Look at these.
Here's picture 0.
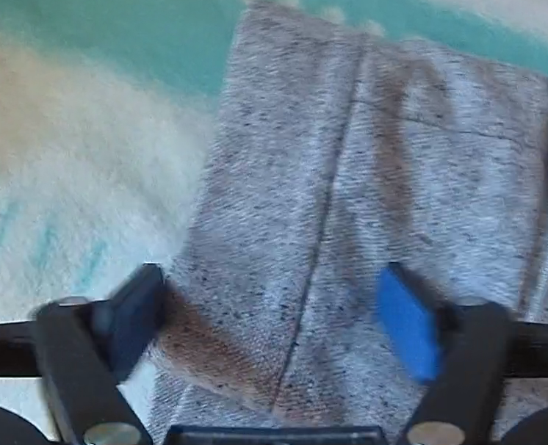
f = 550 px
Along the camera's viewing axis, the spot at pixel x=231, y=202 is 158 mm out.
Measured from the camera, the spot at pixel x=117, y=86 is 192 mm away.
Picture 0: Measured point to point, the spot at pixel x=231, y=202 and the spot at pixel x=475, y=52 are 126 mm apart.
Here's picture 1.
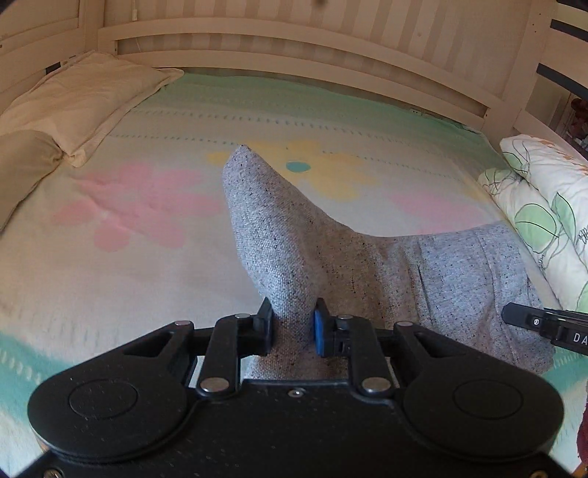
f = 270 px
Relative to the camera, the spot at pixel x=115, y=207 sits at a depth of 339 mm.
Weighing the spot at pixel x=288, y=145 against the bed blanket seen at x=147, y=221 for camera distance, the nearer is the bed blanket seen at x=147, y=221.
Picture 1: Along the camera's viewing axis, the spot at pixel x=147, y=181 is 393 mm out.
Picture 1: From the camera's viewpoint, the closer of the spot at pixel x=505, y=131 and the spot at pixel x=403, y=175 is the spot at pixel x=403, y=175.
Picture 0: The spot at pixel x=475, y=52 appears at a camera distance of 209 mm.
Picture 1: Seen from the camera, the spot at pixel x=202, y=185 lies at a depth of 412 mm.
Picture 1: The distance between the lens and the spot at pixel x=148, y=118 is 566 mm.
